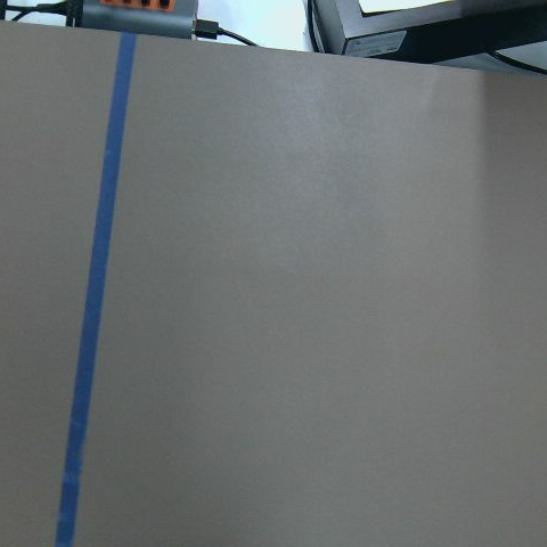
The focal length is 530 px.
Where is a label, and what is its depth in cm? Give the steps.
Location: (368, 46)
Edges: (344, 50), (402, 40)
Apparent size = √((402 - 344)² + (50 - 40)²) = 59 px
Physical size ≈ 5.2 cm
Depth = focal length × physical size / apparent size = 530 × 5.2 / 59 = 46.7 cm
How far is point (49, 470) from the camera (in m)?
0.306
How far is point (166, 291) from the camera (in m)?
0.330
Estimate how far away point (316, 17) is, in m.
0.487
